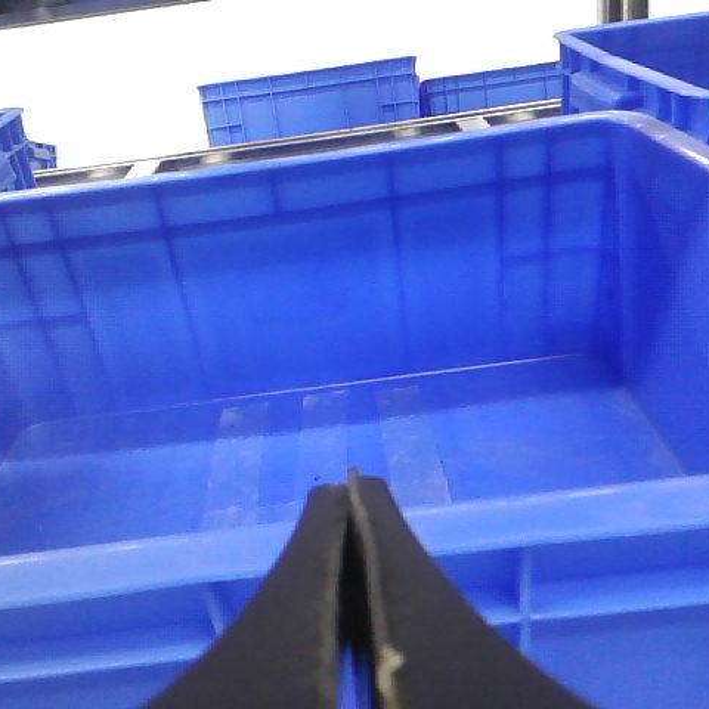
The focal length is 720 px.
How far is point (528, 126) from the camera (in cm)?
41.7
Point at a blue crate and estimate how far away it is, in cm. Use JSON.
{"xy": [374, 92], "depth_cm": 132.9}
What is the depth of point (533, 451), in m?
0.41
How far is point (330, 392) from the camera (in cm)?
48.4
